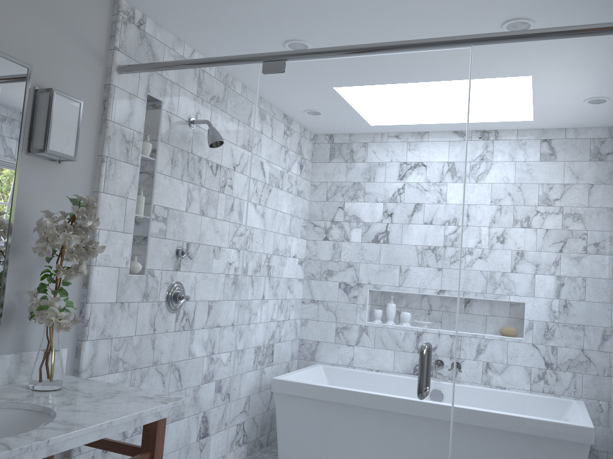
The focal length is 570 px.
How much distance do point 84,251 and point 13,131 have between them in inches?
20.4

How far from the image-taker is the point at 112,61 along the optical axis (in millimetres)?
2560

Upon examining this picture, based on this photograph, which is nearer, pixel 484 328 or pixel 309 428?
pixel 309 428

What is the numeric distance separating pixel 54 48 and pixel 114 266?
334cm

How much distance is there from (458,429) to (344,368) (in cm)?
144

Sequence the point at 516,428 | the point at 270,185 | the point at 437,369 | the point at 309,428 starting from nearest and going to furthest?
the point at 516,428, the point at 309,428, the point at 437,369, the point at 270,185

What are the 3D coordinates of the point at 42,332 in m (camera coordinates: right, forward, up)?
(-1.06, 2.30, -0.41)

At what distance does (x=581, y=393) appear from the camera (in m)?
5.43

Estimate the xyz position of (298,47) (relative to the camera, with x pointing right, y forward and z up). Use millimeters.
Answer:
(-40, 2976, 946)

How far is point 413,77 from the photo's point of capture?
21.0ft

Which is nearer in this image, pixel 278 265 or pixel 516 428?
pixel 516 428

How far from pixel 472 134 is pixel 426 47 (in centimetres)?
514

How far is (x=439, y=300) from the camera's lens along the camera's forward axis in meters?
6.09

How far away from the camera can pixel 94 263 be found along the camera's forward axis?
8.19 feet

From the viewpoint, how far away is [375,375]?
5708 millimetres

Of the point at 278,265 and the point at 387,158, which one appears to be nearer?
the point at 278,265

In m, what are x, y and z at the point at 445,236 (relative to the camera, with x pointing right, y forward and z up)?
(1.54, 6.35, -0.08)

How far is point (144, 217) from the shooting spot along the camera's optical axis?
5693mm

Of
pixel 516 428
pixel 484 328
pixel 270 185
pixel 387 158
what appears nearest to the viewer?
pixel 516 428

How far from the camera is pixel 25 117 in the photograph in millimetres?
2145

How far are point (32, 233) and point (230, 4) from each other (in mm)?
1300

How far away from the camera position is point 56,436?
1561 mm

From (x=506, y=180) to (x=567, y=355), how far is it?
6.72 ft
